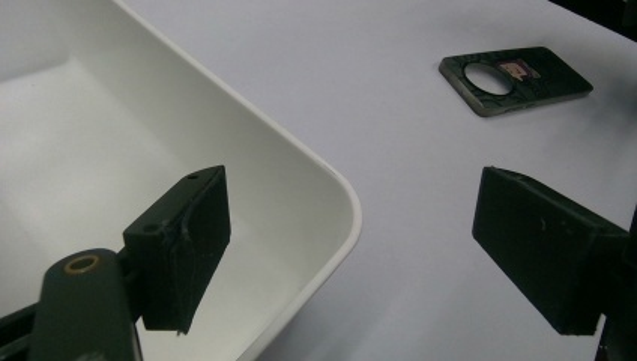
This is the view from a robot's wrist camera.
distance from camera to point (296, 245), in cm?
Its depth is about 17.0 cm.

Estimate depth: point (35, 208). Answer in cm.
18.8 cm or so.

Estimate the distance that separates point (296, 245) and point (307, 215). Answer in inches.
About 1.3 in.

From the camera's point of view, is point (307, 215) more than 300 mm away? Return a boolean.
False

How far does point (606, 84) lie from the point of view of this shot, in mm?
That's 373 mm.

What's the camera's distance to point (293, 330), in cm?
Close to 17.5 cm.

